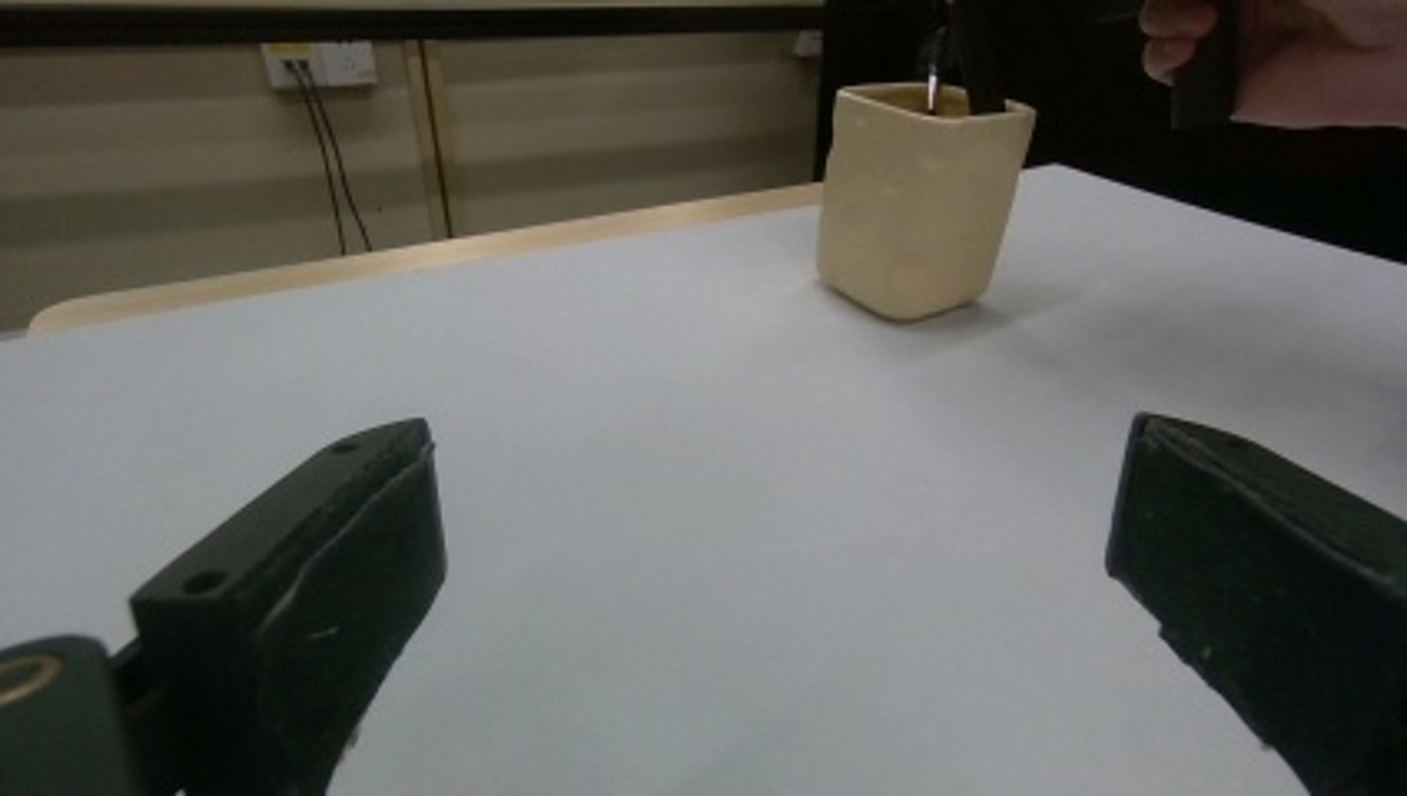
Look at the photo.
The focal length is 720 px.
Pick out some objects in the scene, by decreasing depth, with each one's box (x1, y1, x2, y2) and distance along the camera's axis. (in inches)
- white wall socket: [262, 40, 378, 90]; 48.7 in
- beige ceramic cup: [816, 83, 1035, 322]; 13.9 in

